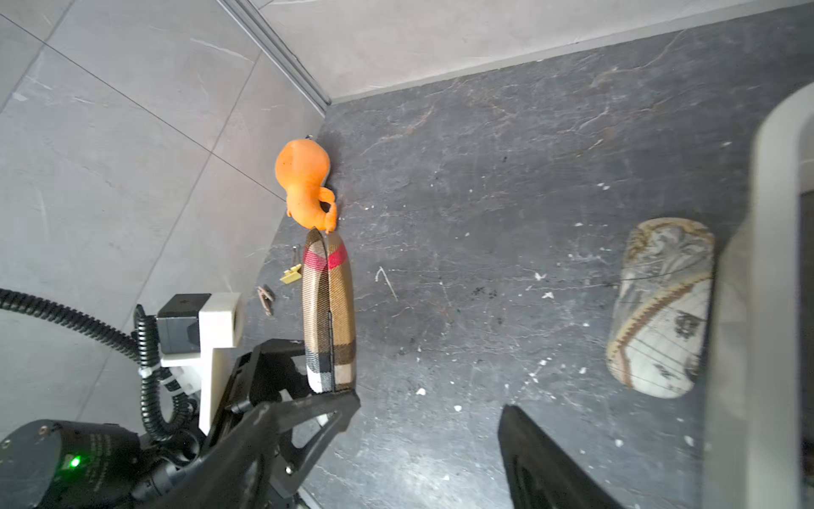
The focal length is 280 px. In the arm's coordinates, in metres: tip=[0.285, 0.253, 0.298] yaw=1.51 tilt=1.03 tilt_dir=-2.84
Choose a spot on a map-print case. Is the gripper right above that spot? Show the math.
Map-print case: pixel (660, 309)
Where the gripper would land: (526, 412)
Error right in the picture: about 0.133 m
Error up in the picture: about 0.078 m
Picture right, in the arm's axes = (cos(yaw), sin(yaw)) = (cos(1.51), sin(1.51)) = (0.061, 0.998)
Picture up, in the arm's axes = (-sin(yaw), cos(yaw)) = (-0.998, 0.061)
Move = error right * picture right + error up * picture up = 0.133 * (0.061, 0.998) + 0.078 * (-0.998, 0.061) = (-0.070, 0.137) m
Target = tip + move = (0.285, 0.253) + (-0.070, 0.137) = (0.215, 0.390) m
Length of the move = sqrt((-0.070)^2 + 0.137^2) = 0.154 m
Lined up (within 0.02 m)? 0.154 >= 0.02, so no
